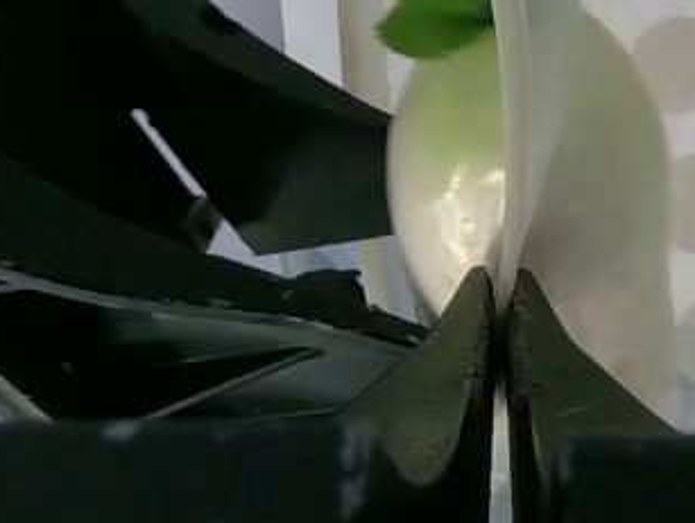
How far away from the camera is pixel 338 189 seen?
22.0 centimetres

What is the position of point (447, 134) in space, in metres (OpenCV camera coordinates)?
(0.018, -0.023, 0.156)

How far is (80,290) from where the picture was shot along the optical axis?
158 mm

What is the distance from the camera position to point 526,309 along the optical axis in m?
0.124

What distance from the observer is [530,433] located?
3.19 inches

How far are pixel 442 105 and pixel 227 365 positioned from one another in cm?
6.6

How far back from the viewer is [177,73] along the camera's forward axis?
0.671 feet

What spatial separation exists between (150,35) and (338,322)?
7.8cm

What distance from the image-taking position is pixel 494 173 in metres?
0.149

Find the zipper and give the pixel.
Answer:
(501,1)

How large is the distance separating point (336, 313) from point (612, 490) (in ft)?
0.452

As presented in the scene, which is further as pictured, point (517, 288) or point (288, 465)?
point (517, 288)

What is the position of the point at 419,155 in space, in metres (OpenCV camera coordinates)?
(0.013, -0.019, 0.162)

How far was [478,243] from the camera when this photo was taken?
0.153 metres

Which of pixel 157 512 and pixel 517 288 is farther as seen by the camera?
pixel 517 288

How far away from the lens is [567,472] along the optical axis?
0.038 metres

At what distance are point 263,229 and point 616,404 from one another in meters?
0.157
